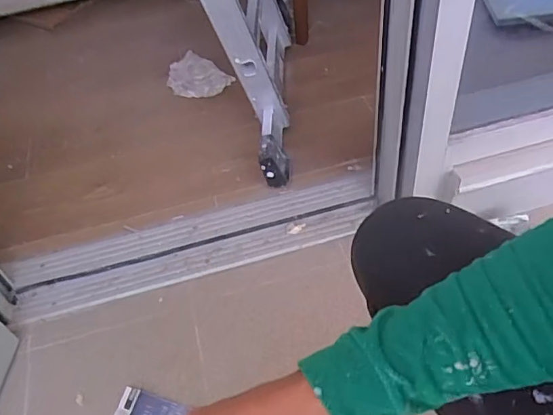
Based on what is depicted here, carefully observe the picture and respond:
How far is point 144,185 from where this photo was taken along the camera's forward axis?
45.62 inches

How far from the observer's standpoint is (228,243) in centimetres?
103.0

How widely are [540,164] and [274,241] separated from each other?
1.692 ft

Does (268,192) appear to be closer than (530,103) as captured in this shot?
No

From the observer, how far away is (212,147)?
1219mm

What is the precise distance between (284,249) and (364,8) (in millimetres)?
828

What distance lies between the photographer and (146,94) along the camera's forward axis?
1408 millimetres

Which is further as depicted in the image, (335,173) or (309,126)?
(309,126)

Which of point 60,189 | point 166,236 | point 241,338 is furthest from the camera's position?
point 60,189

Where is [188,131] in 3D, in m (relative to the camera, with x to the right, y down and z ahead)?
(-0.219, -0.189, 1.272)

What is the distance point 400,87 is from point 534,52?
2.824 ft

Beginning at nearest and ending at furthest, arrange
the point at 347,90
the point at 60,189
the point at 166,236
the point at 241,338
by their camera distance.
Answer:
the point at 241,338 < the point at 166,236 < the point at 60,189 < the point at 347,90

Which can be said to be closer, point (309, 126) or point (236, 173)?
point (236, 173)

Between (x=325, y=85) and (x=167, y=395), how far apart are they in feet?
2.773

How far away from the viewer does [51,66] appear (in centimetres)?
151.1

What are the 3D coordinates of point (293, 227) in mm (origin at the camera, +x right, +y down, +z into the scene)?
(34, 41, 1040)

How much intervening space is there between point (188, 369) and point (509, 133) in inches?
27.34

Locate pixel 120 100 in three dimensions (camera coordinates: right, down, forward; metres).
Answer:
(-0.439, -0.300, 1.442)

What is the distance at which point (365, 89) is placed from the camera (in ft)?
4.356

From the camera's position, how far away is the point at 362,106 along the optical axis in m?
1.300

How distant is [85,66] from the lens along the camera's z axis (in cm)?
150.4

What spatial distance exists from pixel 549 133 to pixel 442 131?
0.699 ft

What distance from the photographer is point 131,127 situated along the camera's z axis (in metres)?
1.293
